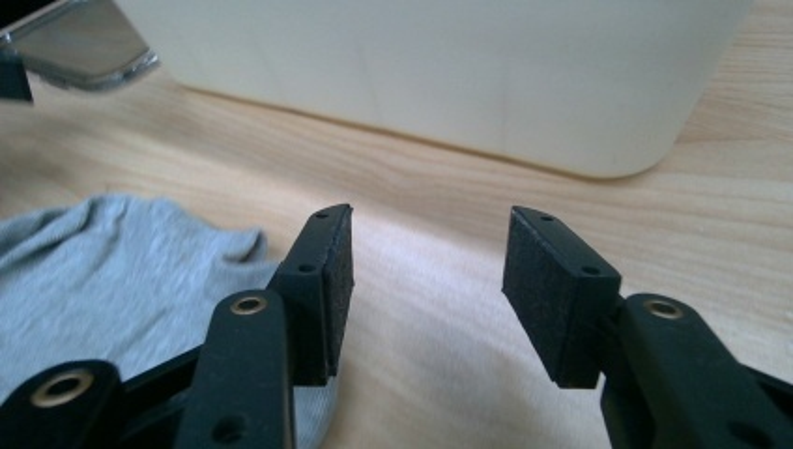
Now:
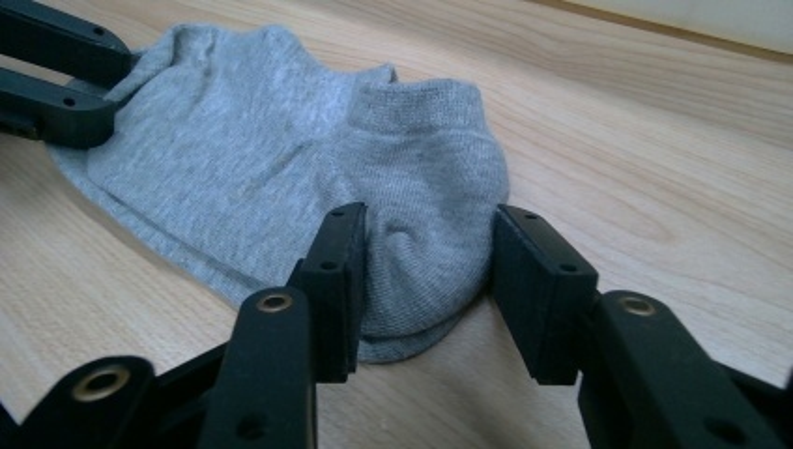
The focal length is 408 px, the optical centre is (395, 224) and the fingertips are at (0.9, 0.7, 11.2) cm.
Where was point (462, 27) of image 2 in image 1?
[323, 166]
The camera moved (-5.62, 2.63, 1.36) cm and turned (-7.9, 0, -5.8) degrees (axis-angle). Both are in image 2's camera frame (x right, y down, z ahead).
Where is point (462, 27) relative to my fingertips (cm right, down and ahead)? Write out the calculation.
In image 1: (323, 166)
Lens distortion: small
Corrected for the turn = (323, 166) rotated by (7.9, 0, 5.8) degrees = (330, 100)
Disparity in x = 330 − 462 = -132 px
Pixels from centre = 330 − 395 = -65 px
Depth = (focal length × move right − pixels from centre × move ahead) / disparity = (408 × (-5.62) − (-65) × 1.36) / (-132) = (-2292.96 − (-88.4)) / (-132) = -2204.56 / (-132) = 16.7 cm
Right of the camera = (x − centre x) × depth / focal length = (462 − 395) × 16.7 / 408 = 2.7 cm
Down from the camera = (y − centre y) × depth / focal length = (27 − 224) × 16.7 / 408 = -8.1 cm
From the fingertips = (right, down, depth) − fingertips = (2.7, -8.1, 16.7) − (0.9, 0.7, 11.2) = (1.8, -8.8, 5.5) cm
Would closing now pinch that exact spot? no
